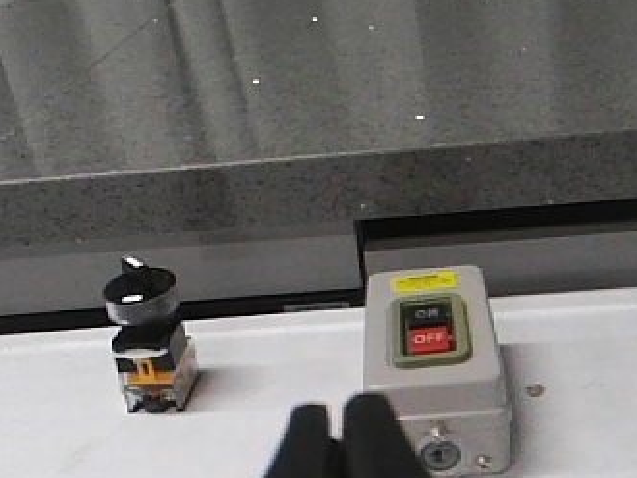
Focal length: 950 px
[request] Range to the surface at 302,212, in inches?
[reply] 20.3 in
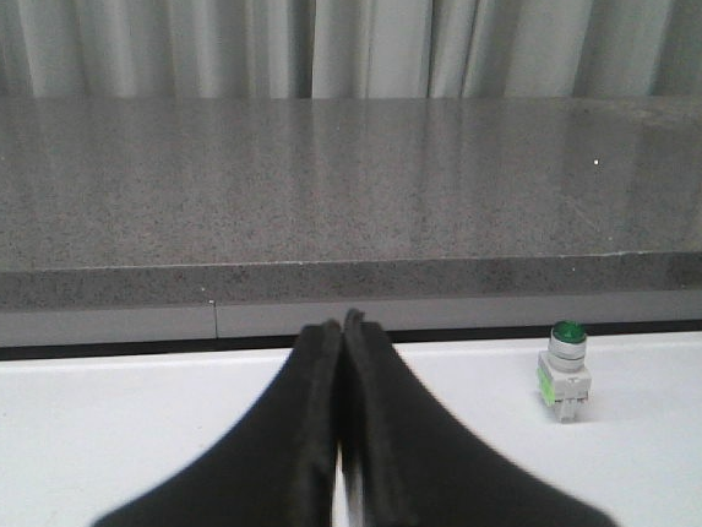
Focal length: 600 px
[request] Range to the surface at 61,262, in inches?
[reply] 20.4 in
